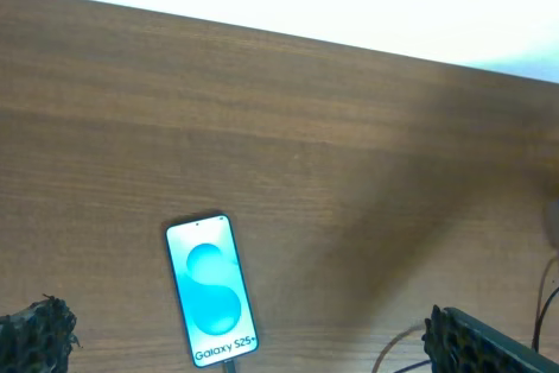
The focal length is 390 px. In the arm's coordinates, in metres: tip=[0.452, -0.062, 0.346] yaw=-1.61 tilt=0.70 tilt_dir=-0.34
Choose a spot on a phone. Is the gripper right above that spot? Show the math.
Phone: at (210, 283)
Spot straight below the gripper: (179, 282)
Offset right in the picture ≈ 0.034 m
Offset up in the picture ≈ -0.001 m
Picture right, in the arm's axes = (cos(yaw), sin(yaw)) = (cos(-1.61), sin(-1.61)) = (-0.039, -0.999)
Picture up, in the arm's axes = (-sin(yaw), cos(yaw)) = (0.999, -0.039)
Move = offset right * picture right + offset up * picture up = 0.034 * (-0.039, -0.999) + (-0.001) * (0.999, -0.039) = (-0.002, -0.034) m
Target = tip + move = (0.452, -0.062) + (-0.002, -0.034) = (0.450, -0.096) m
Length of the move = sqrt((-0.002)^2 + (-0.034)^2) = 0.034 m
Lined up (within 0.02 m)? 0.034 >= 0.02, so no
